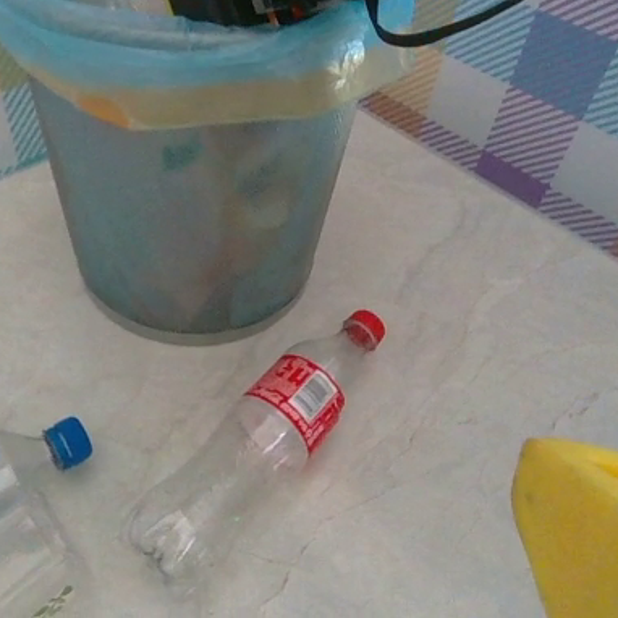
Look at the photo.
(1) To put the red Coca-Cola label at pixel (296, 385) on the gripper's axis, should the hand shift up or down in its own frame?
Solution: down
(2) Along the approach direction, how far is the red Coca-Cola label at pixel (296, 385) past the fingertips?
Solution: around 11 inches
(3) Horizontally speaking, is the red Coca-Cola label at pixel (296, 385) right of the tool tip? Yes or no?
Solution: yes
